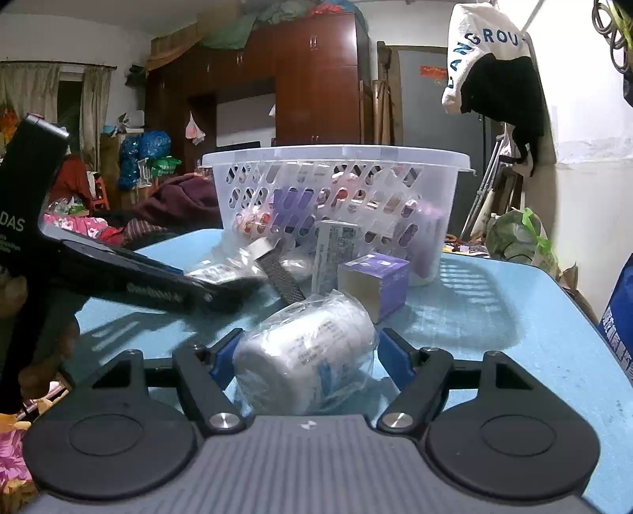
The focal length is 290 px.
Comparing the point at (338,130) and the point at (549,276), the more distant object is the point at (338,130).
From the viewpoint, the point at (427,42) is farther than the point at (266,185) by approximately 1.9 metres.
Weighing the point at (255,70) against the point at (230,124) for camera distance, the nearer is the point at (255,70).
